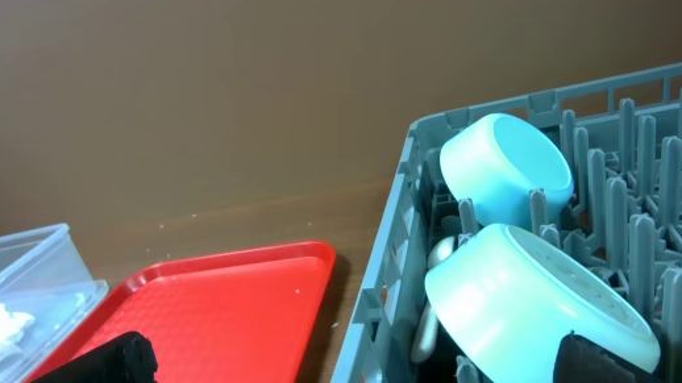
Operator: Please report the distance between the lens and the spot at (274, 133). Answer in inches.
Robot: Around 25.4 in.
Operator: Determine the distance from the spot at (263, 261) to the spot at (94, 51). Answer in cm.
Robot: Around 42.2 cm.
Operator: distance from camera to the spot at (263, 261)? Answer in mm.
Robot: Around 519 mm.
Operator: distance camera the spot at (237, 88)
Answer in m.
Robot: Around 0.625 m.
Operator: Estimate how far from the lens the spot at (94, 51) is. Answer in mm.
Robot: Around 646 mm.
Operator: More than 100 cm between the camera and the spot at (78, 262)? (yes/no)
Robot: No.
